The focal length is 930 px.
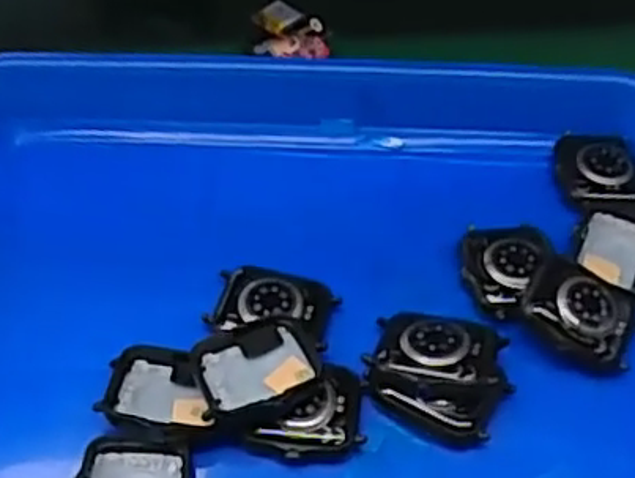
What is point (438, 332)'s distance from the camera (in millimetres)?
336

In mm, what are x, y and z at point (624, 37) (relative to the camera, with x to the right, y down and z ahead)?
(337, -221, 1054)

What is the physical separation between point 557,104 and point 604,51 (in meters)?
0.676

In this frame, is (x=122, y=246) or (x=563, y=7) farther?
(x=563, y=7)

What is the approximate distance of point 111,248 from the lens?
39.7 centimetres

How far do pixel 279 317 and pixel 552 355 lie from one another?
0.102m

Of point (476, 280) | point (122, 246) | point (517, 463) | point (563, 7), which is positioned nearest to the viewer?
point (517, 463)

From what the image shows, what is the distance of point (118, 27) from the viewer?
1.140 meters

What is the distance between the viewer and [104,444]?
315 mm

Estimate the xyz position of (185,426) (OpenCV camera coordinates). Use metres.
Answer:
(-0.045, 0.064, 0.313)

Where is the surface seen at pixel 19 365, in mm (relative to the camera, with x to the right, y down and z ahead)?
(-119, 50, 362)

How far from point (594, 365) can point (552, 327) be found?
22 millimetres

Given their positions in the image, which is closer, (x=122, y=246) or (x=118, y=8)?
(x=122, y=246)

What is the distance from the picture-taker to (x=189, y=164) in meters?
0.416

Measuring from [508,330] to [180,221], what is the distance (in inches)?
5.99

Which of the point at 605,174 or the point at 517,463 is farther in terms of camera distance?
the point at 605,174

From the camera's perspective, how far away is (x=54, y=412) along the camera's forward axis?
36.4 cm

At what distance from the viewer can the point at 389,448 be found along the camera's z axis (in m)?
0.327

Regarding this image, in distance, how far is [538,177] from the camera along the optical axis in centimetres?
41.2

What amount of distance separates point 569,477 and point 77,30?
94.5 centimetres

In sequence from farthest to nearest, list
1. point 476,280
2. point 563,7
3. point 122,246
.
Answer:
point 563,7, point 122,246, point 476,280

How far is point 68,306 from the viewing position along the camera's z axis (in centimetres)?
38.1
